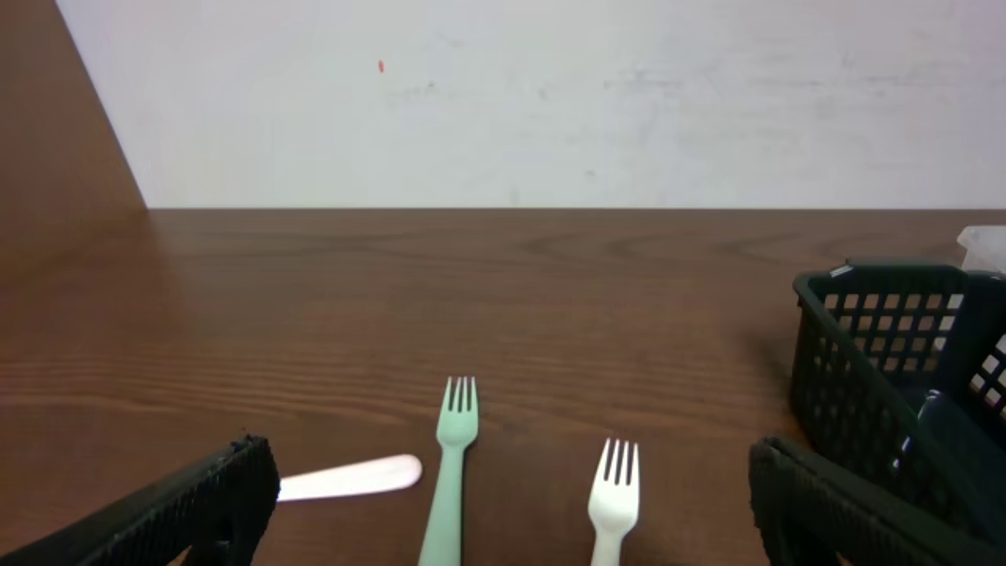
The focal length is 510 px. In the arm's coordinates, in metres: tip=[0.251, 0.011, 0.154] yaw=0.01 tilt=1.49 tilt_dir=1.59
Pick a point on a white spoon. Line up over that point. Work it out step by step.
White spoon: pixel (385, 474)
Where the gripper would land: below the picture
Error right in the picture ≈ -0.074 m
Error up in the picture ≈ 0.129 m
Picture right, in the arm's axes = (cos(yaw), sin(yaw)) = (cos(0.01), sin(0.01)) = (1.000, 0.010)
Picture up, in the arm's axes = (-sin(yaw), cos(yaw)) = (-0.010, 1.000)
Move = error right × picture right + error up × picture up = -0.074 × (1.000, 0.010) + 0.129 × (-0.010, 1.000) = (-0.075, 0.128) m
Target = tip + move = (0.251, 0.011) + (-0.075, 0.128) = (0.176, 0.139) m
Distance to move = √((-0.075)² + 0.128²) = 0.148 m
Lined up already (within 0.02 m)? 0.148 ≥ 0.02, so no
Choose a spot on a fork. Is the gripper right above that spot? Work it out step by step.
Fork: pixel (613, 508)
Where the gripper would land: below the picture
Error right in the picture ≈ 0.052 m
Error up in the picture ≈ 0.105 m
Picture right, in the arm's axes = (cos(yaw), sin(yaw)) = (cos(0.01), sin(0.01)) = (1.000, 0.010)
Picture up, in the arm's axes = (-sin(yaw), cos(yaw)) = (-0.010, 1.000)
Move = error right × picture right + error up × picture up = 0.052 × (1.000, 0.010) + 0.105 × (-0.010, 1.000) = (0.051, 0.106) m
Target = tip + move = (0.251, 0.011) + (0.051, 0.106) = (0.302, 0.117) m
Distance to move = √(0.051² + 0.106²) = 0.118 m
Lined up (within 0.02 m)? 0.118 ≥ 0.02, so no
